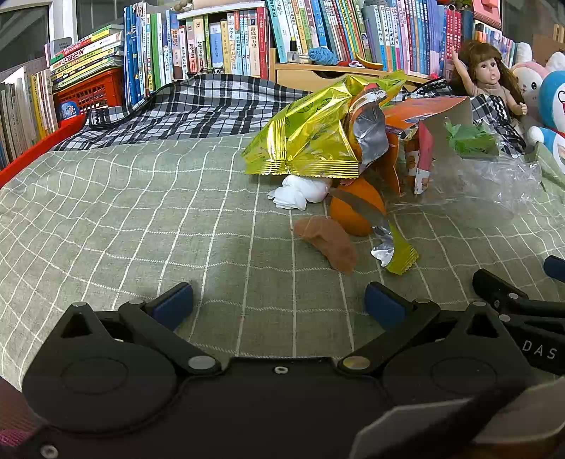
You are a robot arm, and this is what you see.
i need the depth for the spot at pixel [308, 58]
I need it in cm. 52.8 cm
Relative to the camera, is the spot at pixel [473, 224] farther off than the spot at pixel [64, 275]? Answer yes or no. Yes
Say the depth of the spot at pixel [206, 42]. I need it in cm. 49.4 cm
Taking depth into account, what's the distance between the spot at pixel [206, 42] and the spot at pixel [284, 269]? I need it in cm. 58.3 cm
What's the camera depth reading for the spot at pixel [284, 269]? I need it in cm. 17.0 cm
What's the depth of the spot at pixel [313, 272] in this frame? I need it in cm. 16.7 cm
